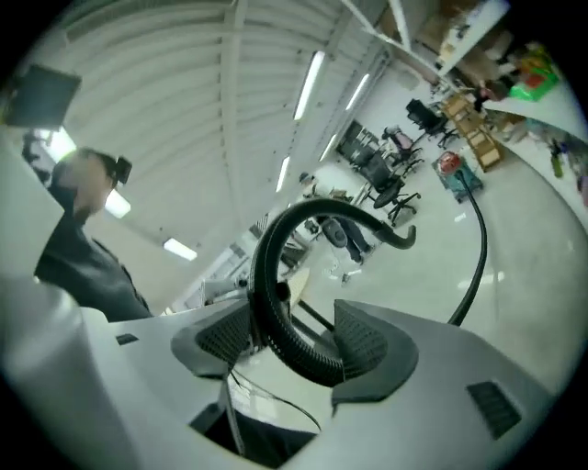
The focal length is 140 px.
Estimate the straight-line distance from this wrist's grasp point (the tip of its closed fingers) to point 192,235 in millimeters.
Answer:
3154

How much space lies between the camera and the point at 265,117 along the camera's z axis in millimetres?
2027

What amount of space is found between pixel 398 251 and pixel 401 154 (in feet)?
8.11

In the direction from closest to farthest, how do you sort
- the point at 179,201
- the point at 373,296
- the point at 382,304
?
the point at 382,304, the point at 373,296, the point at 179,201

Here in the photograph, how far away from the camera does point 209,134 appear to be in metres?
1.52

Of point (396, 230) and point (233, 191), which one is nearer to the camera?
point (396, 230)

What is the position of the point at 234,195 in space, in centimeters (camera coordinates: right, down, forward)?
(-122.5, -83.1, 285.3)

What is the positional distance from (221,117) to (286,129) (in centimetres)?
158.7

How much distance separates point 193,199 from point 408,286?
3167 millimetres

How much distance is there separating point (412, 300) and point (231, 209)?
3.48 m

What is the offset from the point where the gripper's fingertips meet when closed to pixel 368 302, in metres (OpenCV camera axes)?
(0.975, 0.812, 1.397)

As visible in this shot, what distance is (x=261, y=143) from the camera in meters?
2.42

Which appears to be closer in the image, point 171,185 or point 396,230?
point 171,185

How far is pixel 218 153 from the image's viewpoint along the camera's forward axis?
1.86 meters

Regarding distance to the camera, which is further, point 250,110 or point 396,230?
point 396,230

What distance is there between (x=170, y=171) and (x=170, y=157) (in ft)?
0.63

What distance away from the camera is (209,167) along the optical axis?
1.92 metres

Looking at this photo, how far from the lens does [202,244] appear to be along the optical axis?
296.4 cm

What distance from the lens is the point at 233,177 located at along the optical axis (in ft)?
8.15

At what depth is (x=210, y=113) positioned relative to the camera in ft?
4.27

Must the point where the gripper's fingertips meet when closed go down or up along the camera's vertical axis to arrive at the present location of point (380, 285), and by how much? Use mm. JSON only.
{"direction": "down", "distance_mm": 609}

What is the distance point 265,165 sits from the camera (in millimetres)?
3028

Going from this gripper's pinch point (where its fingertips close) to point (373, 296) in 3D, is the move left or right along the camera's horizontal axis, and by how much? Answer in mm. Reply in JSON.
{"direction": "right", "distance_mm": 1031}

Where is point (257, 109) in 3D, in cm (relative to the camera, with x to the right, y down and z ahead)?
(-53.9, -199.5, 177.9)

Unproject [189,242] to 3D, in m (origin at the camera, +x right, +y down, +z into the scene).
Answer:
(-2.135, 0.202, 2.558)

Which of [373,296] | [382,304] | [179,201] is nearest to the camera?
[382,304]

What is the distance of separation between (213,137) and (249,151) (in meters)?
0.83
